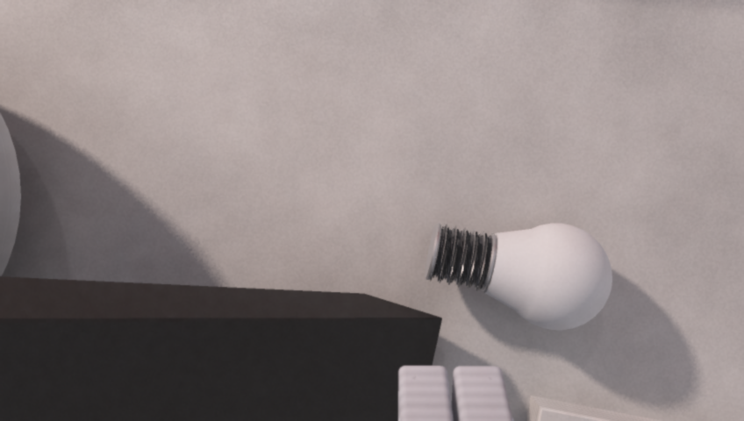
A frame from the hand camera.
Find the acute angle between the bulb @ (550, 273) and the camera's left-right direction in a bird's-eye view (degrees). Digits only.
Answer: 11
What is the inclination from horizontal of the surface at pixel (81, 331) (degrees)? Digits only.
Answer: 55
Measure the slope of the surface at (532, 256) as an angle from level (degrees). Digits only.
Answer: 30
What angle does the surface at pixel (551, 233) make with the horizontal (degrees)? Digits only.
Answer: 59
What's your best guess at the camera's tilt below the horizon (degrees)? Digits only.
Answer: 89
